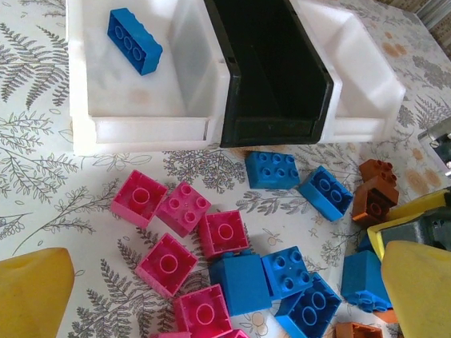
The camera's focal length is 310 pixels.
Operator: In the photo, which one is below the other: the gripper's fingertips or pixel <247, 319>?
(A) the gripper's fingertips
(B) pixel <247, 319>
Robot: B
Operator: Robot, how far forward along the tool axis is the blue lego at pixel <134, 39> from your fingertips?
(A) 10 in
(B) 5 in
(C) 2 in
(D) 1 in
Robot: A
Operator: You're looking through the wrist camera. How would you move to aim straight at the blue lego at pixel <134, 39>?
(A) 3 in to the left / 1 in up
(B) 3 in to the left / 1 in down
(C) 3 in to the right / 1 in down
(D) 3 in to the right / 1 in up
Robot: A
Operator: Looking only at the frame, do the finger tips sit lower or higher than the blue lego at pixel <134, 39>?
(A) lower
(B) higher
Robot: A
